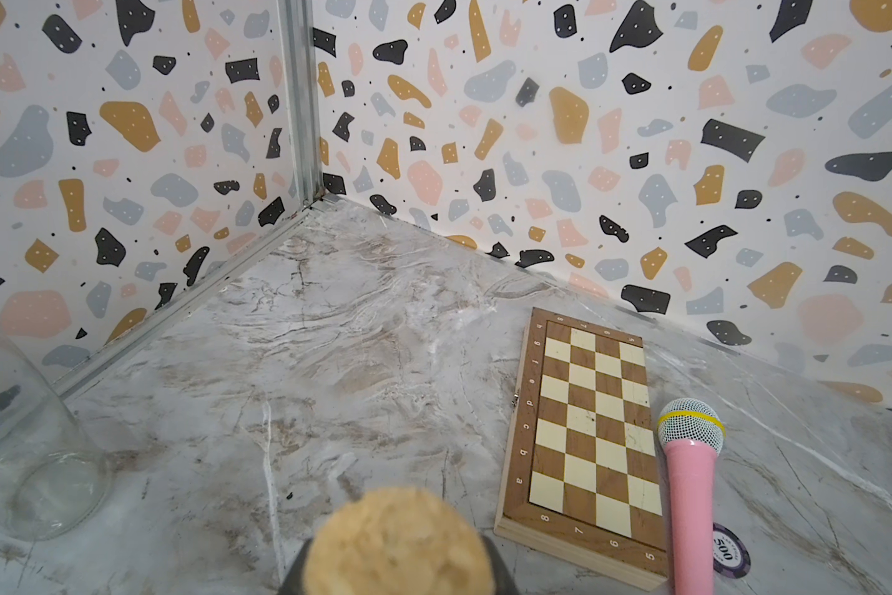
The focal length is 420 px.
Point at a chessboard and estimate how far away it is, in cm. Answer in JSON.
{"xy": [580, 491], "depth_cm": 33.5}
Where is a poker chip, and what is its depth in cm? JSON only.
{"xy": [730, 554], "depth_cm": 34.0}
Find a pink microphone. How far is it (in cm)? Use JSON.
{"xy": [688, 424], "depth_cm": 36.9}
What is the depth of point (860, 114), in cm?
36.7
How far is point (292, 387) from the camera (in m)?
0.42
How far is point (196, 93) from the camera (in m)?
0.48
